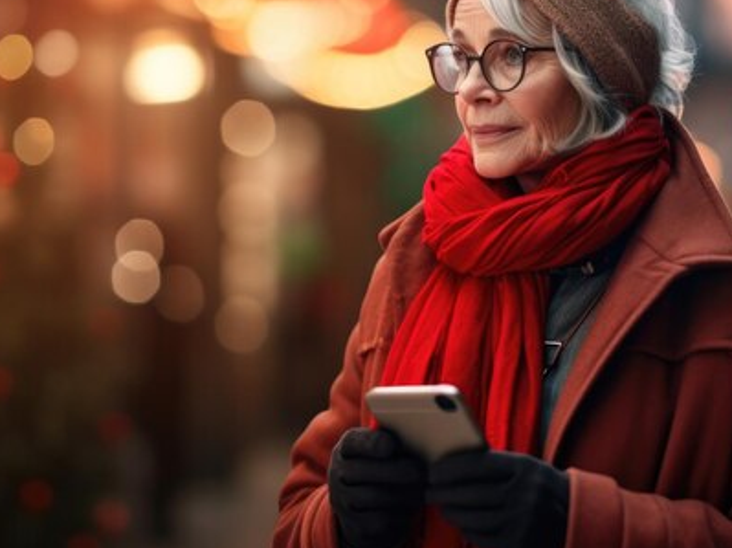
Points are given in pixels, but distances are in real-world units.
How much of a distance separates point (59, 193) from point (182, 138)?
5.35 metres

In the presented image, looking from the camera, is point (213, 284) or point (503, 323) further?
point (213, 284)

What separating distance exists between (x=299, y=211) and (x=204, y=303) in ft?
22.7

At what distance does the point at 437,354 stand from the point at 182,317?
10.5 m

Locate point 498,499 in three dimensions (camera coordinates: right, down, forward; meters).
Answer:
(0.17, 0.29, 2.80)

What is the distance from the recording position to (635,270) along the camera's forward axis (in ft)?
10.2

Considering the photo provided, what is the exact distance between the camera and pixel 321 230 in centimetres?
2074

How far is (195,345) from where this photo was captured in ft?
45.4

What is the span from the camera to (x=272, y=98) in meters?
18.5

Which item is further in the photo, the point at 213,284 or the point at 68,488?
the point at 213,284

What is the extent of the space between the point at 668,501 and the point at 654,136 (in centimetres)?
56

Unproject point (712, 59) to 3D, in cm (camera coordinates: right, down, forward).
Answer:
(703, -435, 4350)

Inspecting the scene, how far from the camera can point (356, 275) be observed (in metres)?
20.6

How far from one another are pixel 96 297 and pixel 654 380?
27.3 ft

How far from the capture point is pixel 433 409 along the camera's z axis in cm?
278

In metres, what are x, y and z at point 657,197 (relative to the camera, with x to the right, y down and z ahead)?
(0.43, -0.11, 3.20)

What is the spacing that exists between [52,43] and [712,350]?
8345 mm

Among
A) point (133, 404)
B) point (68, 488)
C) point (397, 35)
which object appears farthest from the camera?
point (397, 35)

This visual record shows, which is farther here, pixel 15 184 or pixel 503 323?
pixel 15 184

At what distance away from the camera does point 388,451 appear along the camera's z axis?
2904 millimetres

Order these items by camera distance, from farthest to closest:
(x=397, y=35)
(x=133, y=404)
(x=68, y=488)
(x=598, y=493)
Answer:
(x=397, y=35)
(x=133, y=404)
(x=68, y=488)
(x=598, y=493)

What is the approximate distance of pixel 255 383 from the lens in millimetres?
17087

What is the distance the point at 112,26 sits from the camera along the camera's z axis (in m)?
12.4
